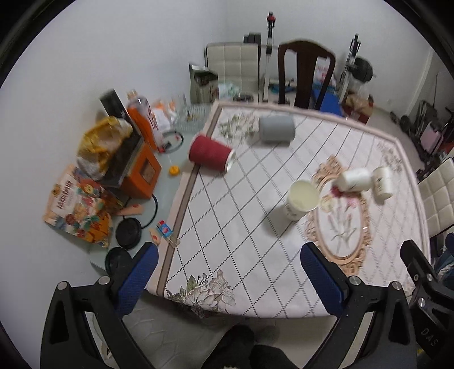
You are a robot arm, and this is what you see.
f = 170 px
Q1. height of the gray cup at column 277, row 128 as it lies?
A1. It stands 8.2 centimetres high.

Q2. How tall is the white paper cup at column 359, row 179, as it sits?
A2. It's 6.9 centimetres tall.

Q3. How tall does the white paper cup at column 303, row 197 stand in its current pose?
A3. Its top is 9.1 centimetres up.

